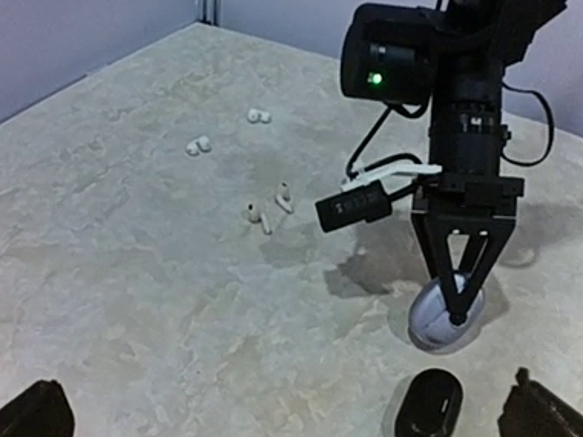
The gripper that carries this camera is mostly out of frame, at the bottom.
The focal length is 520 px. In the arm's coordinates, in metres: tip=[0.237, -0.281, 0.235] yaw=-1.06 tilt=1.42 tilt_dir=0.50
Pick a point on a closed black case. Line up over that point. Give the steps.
Closed black case: pixel (427, 414)
Spot straight below the gripper: below the image
Gap right in the image ~ 0.110 m
Gap up in the image ~ 0.110 m
Image right, in the arm's axes = (cos(yaw), sin(yaw)) = (cos(-1.06), sin(-1.06)) = (0.489, -0.872)
Image up, in the arm's axes = (-sin(yaw), cos(yaw)) = (0.872, 0.489)
Move = gap right * image right + gap up * image up = 0.110 * (0.489, -0.872) + 0.110 * (0.872, 0.489) = (0.150, -0.042) m
Target = tip + move = (0.237, -0.281) + (0.150, -0.042) = (0.387, -0.323) m
Distance to move = sqrt(0.150**2 + (-0.042)**2) = 0.156 m
Lined up before the move (within 0.02 m)? 0.156 >= 0.02, so no
